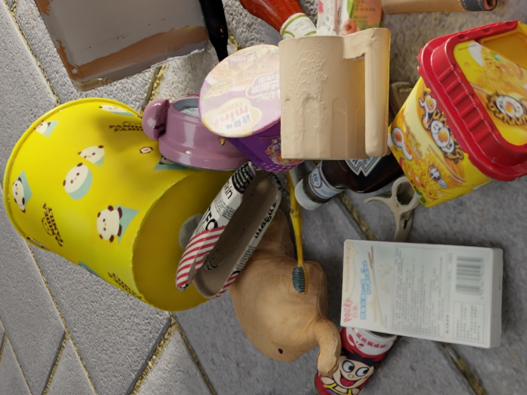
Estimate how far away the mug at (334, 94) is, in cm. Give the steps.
Edges: (334, 34), (334, 159)
True span ≈ 10.8 cm
Span in pixels = 159 − 34 = 125 px
Focal length ≈ 630 px
Distance = focal length × true span ÷ span in pixels = 630 × 10.8 ÷ 125 = 54.4 cm
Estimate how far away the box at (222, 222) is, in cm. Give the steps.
Edges: (251, 162), (178, 289)
True span ≈ 16.5 cm
Span in pixels = √((251 − 178)² + (289 − 162)²) = 146 px
Distance = focal length × true span ÷ span in pixels = 630 × 16.5 ÷ 146 = 71.2 cm
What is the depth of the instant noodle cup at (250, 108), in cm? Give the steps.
Edges: (249, 46), (274, 173)
True span ≈ 13.4 cm
Span in pixels = √((274 − 249)² + (173 − 46)²) = 129 px
Distance = focal length × true span ÷ span in pixels = 630 × 13.4 ÷ 129 = 65.4 cm
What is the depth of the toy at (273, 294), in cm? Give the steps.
Edges: (253, 252), (333, 371)
True span ≈ 16.4 cm
Span in pixels = √((333 − 253)² + (371 − 252)²) = 143 px
Distance = focal length × true span ÷ span in pixels = 630 × 16.4 ÷ 143 = 72.3 cm
